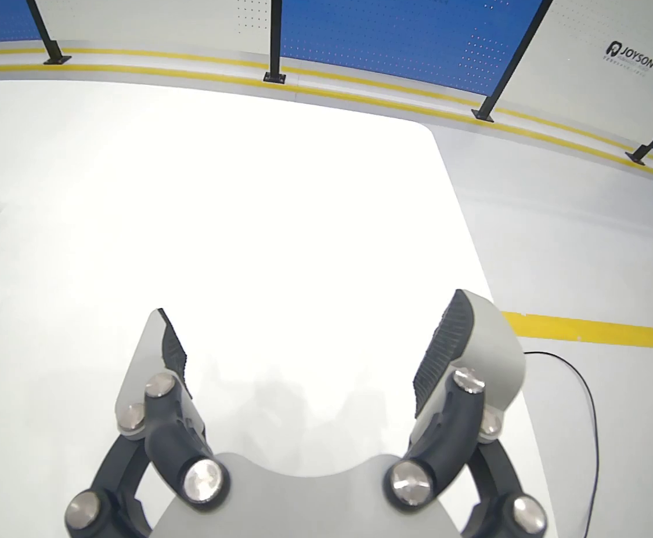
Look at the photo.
[INFO] distance from the spot at (117, 269) to the spot at (162, 139) (centimeters): 19
[INFO] the spot at (162, 139) camera distance (centimeters): 33
[INFO] range the spot at (233, 261) to the spot at (22, 258) (centimeters): 17
[INFO] depth reading for the spot at (233, 261) (centimeters): 24
[INFO] the spot at (585, 0) depth (from camera) (centimeters): 151
[INFO] the spot at (114, 269) depth estimate (centimeters): 22
[INFO] the spot at (117, 269) depth from viewpoint (centimeters): 22
